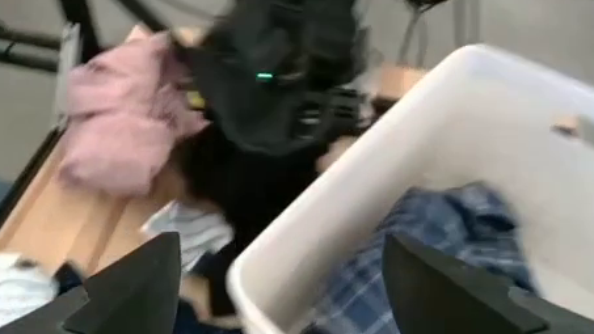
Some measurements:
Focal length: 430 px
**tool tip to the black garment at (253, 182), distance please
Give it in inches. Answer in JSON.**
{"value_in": 13.6}

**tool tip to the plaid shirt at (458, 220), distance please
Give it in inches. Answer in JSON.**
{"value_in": 15.6}

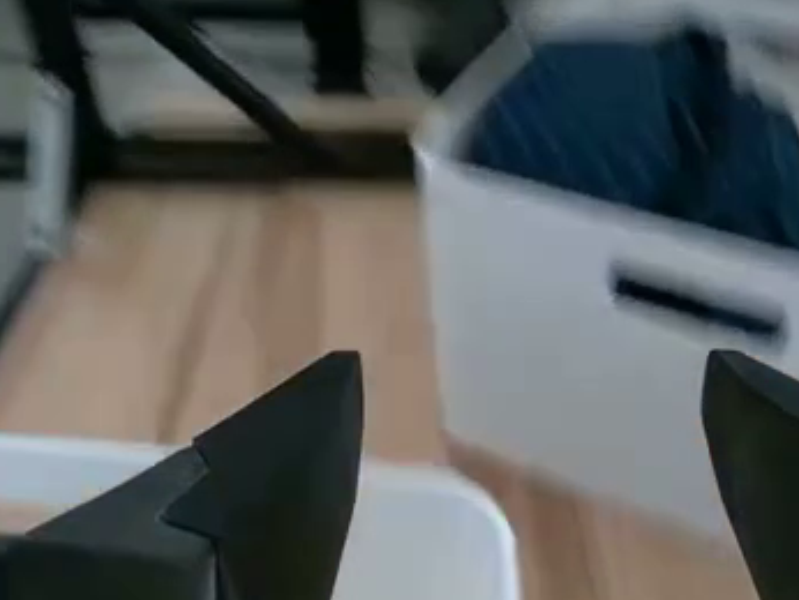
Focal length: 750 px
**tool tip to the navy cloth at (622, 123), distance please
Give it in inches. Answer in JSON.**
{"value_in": 11.9}

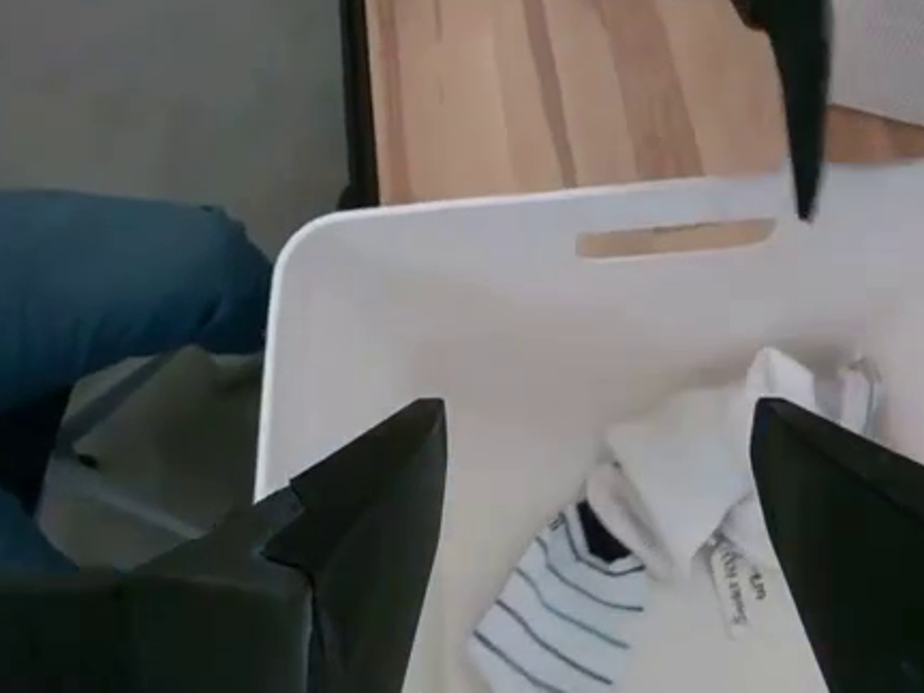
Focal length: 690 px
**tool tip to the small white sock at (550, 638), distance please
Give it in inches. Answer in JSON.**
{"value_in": 13.0}

